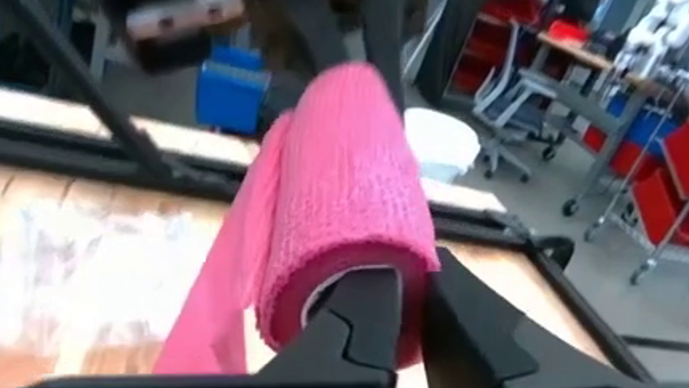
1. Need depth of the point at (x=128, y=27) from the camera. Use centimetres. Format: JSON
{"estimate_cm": 20.5}
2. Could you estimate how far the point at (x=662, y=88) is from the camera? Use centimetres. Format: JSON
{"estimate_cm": 290.0}
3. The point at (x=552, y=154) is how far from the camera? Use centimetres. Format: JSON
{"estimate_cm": 416.4}
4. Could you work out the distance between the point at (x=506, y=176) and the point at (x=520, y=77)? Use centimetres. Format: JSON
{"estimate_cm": 67.9}
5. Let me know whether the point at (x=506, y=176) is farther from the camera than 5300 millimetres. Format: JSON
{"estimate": false}
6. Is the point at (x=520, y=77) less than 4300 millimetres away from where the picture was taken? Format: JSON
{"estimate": true}
